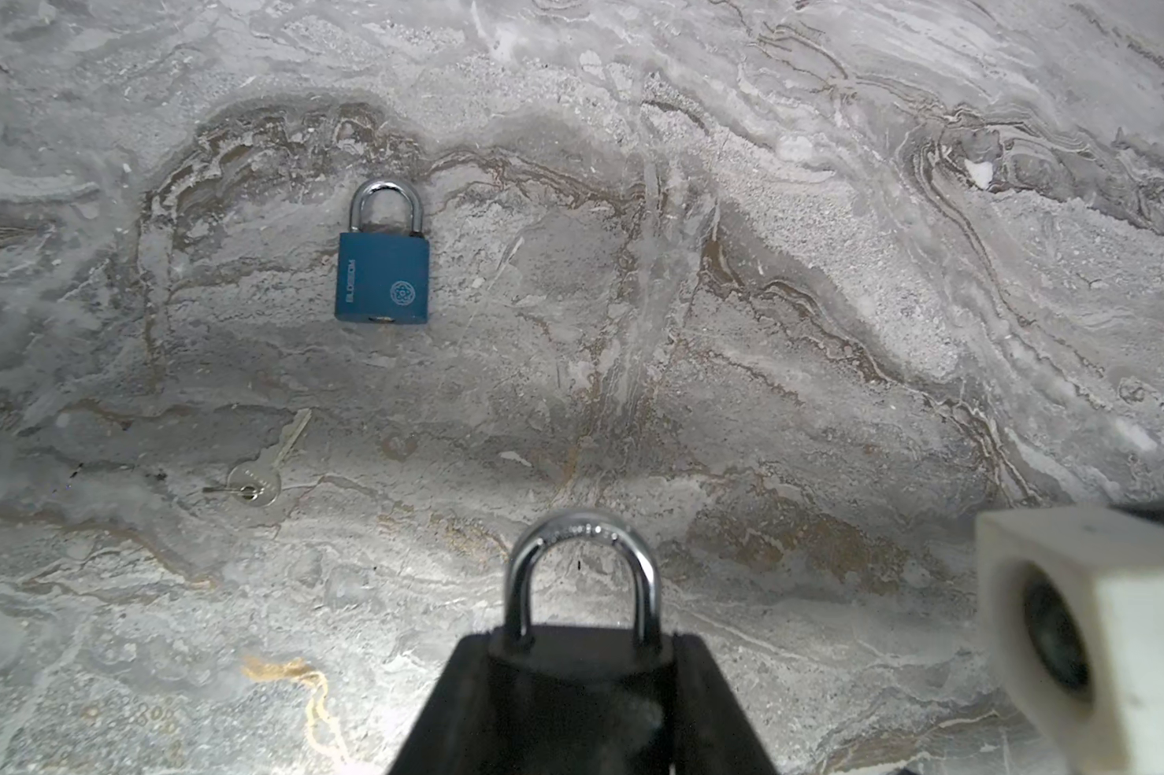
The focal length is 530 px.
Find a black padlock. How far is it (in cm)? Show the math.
Position in the image: (580, 684)
Edge pixels: (491, 669), (674, 669)
Apparent size = 674 - 491 = 183 px
Real size ≈ 2.8 cm
Depth = focal length * real size / apparent size = 530 * 2.8 / 183 = 8.1 cm
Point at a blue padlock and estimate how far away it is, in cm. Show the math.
Position in the image: (386, 261)
Edge pixels: (339, 249), (428, 253)
Apparent size = sqrt((428 - 339)^2 + (253 - 249)^2) = 89 px
Real size ≈ 3.6 cm
Depth = focal length * real size / apparent size = 530 * 3.6 / 89 = 21.4 cm
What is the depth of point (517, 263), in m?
0.255
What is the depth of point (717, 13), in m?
0.303
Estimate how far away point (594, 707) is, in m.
0.076
